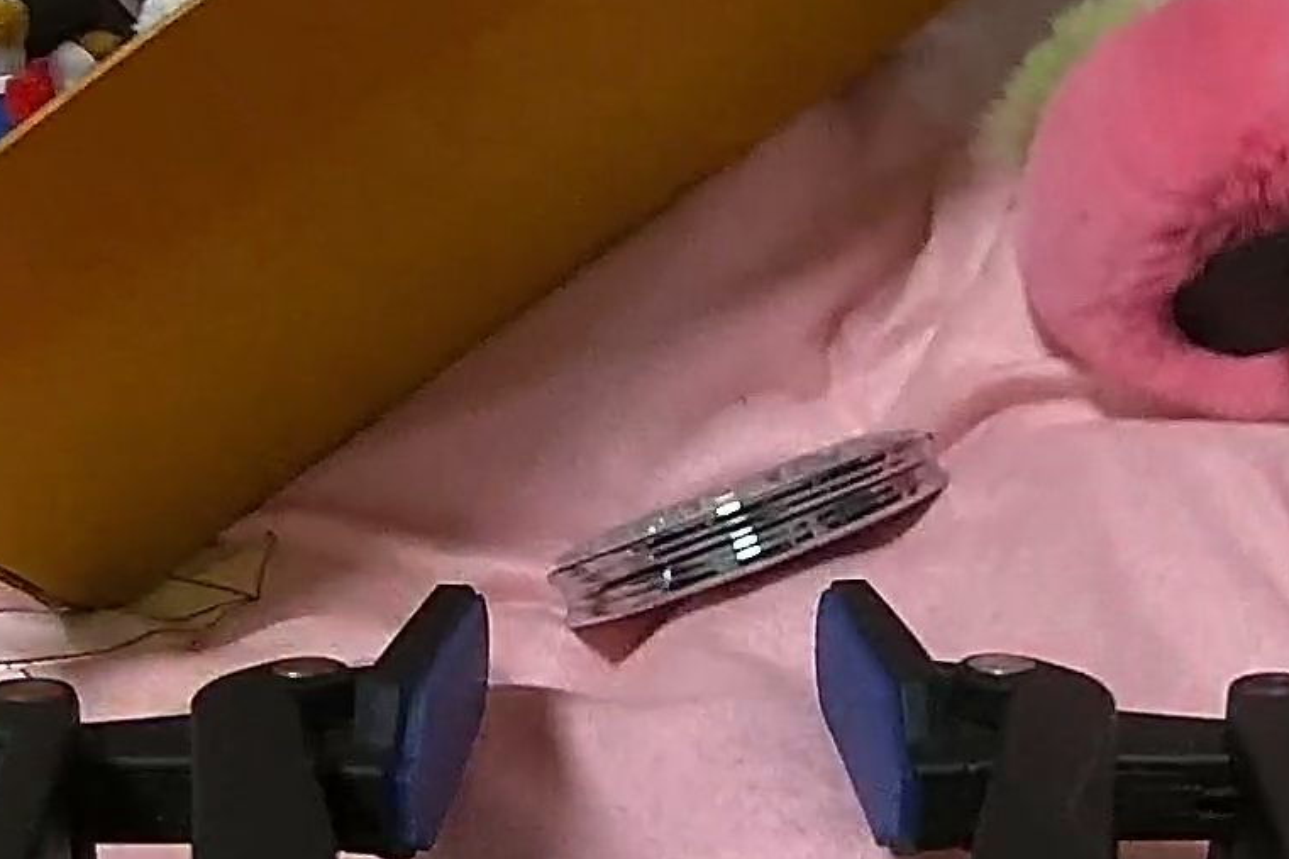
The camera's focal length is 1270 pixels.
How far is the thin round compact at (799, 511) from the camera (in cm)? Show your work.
True span ≈ 6.5 cm
Endpoints: (561, 604), (935, 459)
Apparent span = √((935 − 561)² + (604 − 459)²) = 401 px
Distance from the camera = focal length × true span / apparent span = 1270 × 6.5 / 401 = 20.6 cm
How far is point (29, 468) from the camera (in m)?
0.205
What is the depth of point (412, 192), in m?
0.221
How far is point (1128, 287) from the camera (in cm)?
19.3
